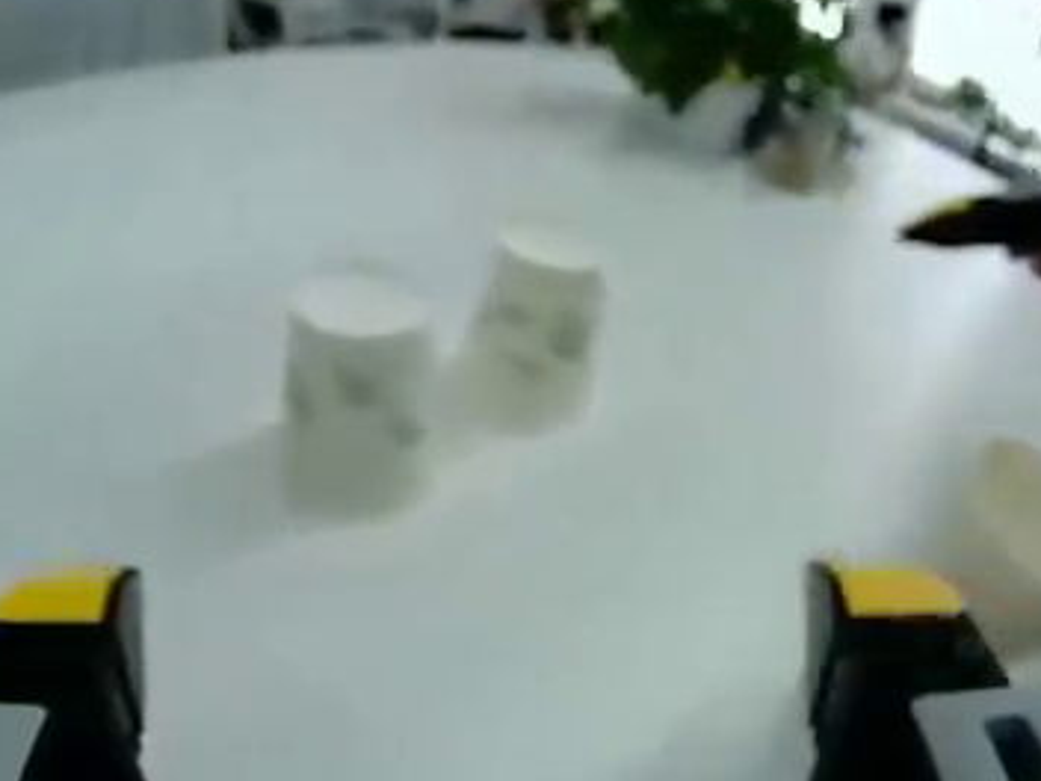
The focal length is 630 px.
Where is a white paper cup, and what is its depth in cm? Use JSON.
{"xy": [356, 389], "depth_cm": 21.8}
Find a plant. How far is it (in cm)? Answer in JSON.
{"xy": [693, 19], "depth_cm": 63.5}
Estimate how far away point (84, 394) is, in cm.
27.4
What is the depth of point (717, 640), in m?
0.21
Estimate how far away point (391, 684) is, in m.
0.18
